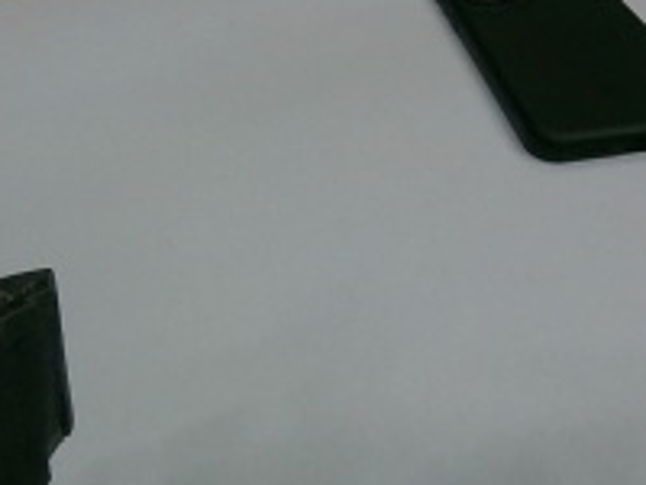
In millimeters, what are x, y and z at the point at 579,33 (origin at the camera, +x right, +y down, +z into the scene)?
(108, -88, 296)

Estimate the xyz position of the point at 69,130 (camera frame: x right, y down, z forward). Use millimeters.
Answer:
(-97, -42, 274)

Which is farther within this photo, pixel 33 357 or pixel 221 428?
pixel 221 428

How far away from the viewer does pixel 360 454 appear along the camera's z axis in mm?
170

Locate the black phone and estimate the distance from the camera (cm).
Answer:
[576,46], 28.9 cm

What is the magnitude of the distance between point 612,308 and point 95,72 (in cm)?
22.8

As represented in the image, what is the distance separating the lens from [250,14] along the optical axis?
0.340 meters

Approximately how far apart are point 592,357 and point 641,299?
29 millimetres

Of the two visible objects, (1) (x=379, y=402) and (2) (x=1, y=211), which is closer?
(1) (x=379, y=402)

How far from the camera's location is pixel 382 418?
0.177 m

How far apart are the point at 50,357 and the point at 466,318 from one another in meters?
0.138

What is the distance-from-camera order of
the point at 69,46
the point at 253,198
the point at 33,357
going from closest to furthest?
the point at 33,357 → the point at 253,198 → the point at 69,46

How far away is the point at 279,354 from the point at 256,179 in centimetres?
7.8

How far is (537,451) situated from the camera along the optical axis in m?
0.168

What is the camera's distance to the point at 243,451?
0.172 metres

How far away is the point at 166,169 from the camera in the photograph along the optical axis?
256 millimetres

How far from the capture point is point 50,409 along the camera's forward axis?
0.271 ft

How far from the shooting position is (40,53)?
319 mm
